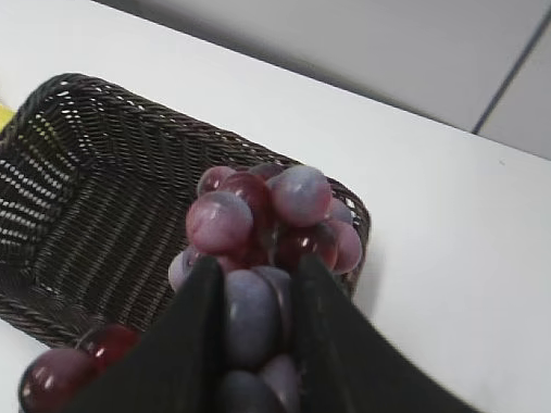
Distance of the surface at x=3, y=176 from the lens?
Approximately 446 mm.
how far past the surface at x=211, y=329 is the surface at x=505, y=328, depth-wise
Approximately 341 mm.
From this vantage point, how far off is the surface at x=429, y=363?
Approximately 428 mm.
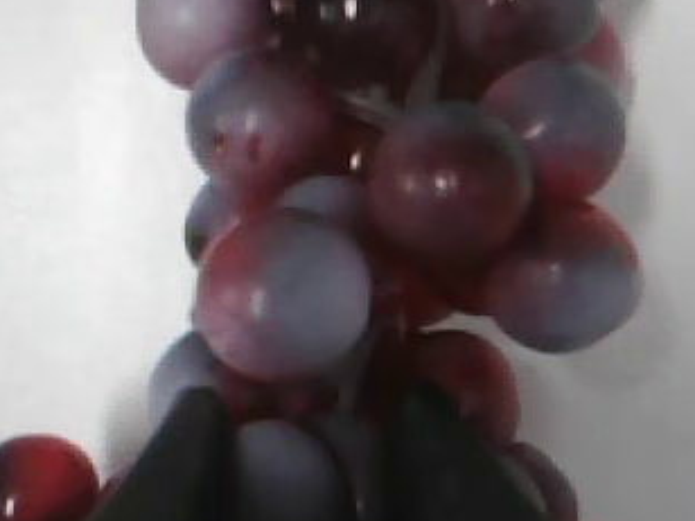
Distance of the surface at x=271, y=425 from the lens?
Approximately 115 mm.
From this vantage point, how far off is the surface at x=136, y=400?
Approximately 184 mm.
